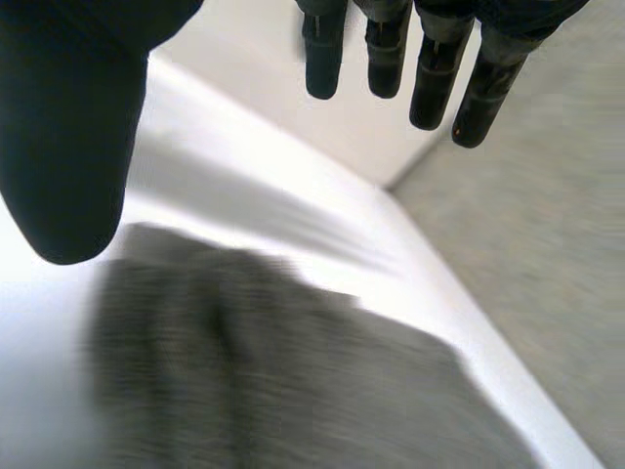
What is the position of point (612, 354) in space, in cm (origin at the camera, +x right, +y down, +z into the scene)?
(42.7, 17.3, 53.5)

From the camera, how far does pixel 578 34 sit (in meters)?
0.695

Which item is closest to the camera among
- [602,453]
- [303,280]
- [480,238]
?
[303,280]

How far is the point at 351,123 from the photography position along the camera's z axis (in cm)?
74.0

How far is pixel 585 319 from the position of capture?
1.868ft

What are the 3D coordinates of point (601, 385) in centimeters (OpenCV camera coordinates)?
(40.9, 21.6, 53.4)

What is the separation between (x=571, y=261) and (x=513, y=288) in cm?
9.8

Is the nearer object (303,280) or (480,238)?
(303,280)

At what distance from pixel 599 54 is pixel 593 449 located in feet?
2.075

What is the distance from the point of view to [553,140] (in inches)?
26.66

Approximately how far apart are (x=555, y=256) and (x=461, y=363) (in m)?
0.322

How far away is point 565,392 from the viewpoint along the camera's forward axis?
561 mm

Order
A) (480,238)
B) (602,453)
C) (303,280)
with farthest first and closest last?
(480,238), (602,453), (303,280)

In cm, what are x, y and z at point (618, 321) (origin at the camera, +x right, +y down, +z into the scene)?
(44.0, 12.9, 54.1)

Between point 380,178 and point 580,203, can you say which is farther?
point 380,178

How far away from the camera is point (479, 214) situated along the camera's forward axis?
739 millimetres

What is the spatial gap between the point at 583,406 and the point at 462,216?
0.367 m

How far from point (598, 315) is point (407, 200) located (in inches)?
16.39

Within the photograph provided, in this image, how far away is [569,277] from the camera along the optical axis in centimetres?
59.9

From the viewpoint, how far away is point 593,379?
54.2 cm

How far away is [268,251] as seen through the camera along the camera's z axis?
1.086ft

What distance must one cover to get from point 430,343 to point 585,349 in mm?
319

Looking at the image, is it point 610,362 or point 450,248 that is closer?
point 610,362
